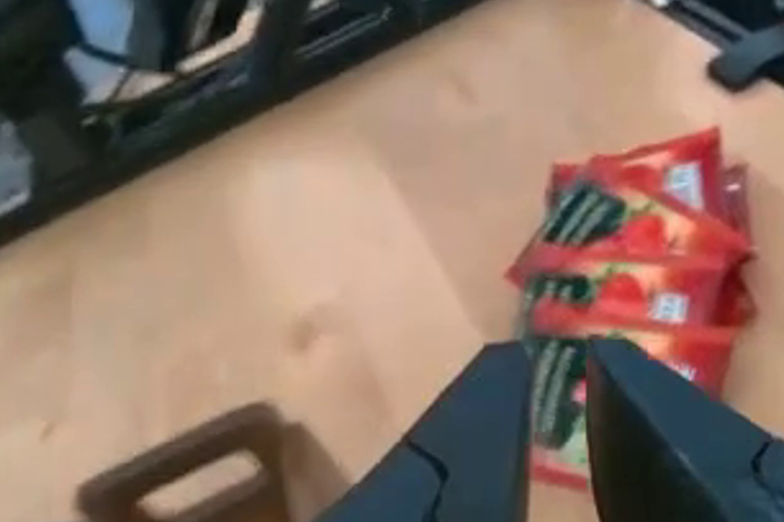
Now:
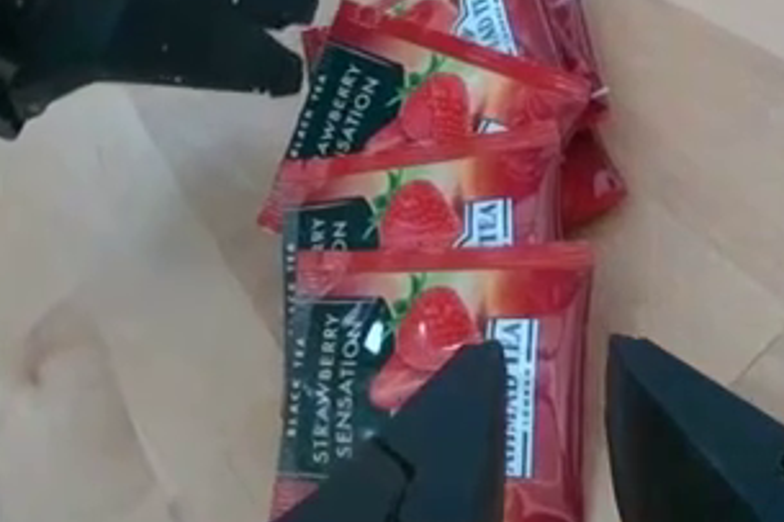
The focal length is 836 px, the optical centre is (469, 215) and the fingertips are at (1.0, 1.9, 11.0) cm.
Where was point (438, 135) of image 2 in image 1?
[643, 249]
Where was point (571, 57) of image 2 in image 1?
[736, 223]
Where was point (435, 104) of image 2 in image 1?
[644, 230]
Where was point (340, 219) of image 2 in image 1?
[567, 286]
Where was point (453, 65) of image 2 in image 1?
[660, 209]
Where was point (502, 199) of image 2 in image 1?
[681, 295]
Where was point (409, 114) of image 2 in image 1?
[626, 232]
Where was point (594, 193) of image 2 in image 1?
[736, 308]
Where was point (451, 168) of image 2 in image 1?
[649, 270]
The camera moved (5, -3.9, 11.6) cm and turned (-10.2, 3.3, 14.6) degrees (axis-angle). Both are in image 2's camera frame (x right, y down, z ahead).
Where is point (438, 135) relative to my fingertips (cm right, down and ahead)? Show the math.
Same point in image 1: (643, 249)
Lens distortion: small
Without the rotation = (643, 249) rotated by (10.2, -3.3, -14.6) degrees = (580, 62)
Disparity in x = 580 - 438 = 142 px
Pixels from centre = 580 - 469 = 111 px
Depth = (focal length · move right - pixels from centre · move ahead) / disparity = (836 · 5 - 111 · 11.6) / 142 = (4180 - 1287.6) / 142 = 2892.4 / 142 = 20.4 cm
Right of the camera = (x - centre x) · depth / focal length = (438 - 469) · 20.4 / 836 = -0.8 cm
Down from the camera = (y - centre y) · depth / focal length = (135 - 215) · 20.4 / 836 = -2.0 cm
Offset = (right, down, depth) - fingertips = (-0.8, -2.0, 20.4) - (1.0, 1.9, 11.0) = (-1.8, -3.9, 9.4) cm
Between the fingers? no
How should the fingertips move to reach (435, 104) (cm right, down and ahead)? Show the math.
Same point in image 1: (644, 230)
Lens distortion: small
Without the rotation = (644, 230) rotated by (10.2, -3.3, -14.6) degrees = (576, 43)
Disparity in x = 576 - 435 = 141 px
Pixels from centre = 576 - 469 = 107 px
Depth = (focal length · move right - pixels from centre · move ahead) / disparity = (836 · 5 - 107 · 11.6) / 141 = (4180 - 1241.2) / 141 = 2938.8 / 141 = 20.8 cm
Right of the camera = (x - centre x) · depth / focal length = (435 - 469) · 20.8 / 836 = -0.8 cm
Down from the camera = (y - centre y) · depth / focal length = (104 - 215) · 20.8 / 836 = -2.8 cm
Offset = (right, down, depth) - fingertips = (-0.8, -2.8, 20.8) - (1.0, 1.9, 11.0) = (-1.8, -4.7, 9.8) cm
Between the fingers? no
